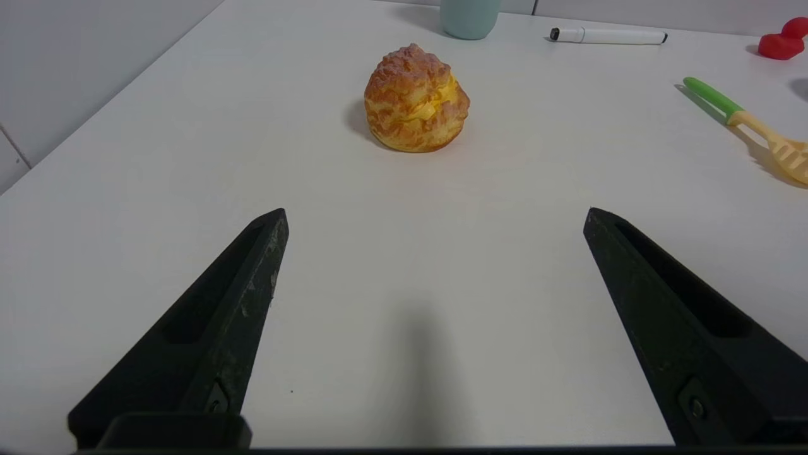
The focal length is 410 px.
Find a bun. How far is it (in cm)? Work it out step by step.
Location: (415, 100)
Edge pixels: (369, 78), (462, 129)
Size in pixels = sqrt((462 - 369)^2 + (129 - 78)^2) = 106 px
Physical size ≈ 7.6 cm
Depth = focal length * physical size / size in pixels = 410 * 7.6 / 106 = 29.4 cm
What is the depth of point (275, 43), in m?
0.430
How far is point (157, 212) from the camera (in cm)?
24.6
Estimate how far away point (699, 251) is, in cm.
25.3
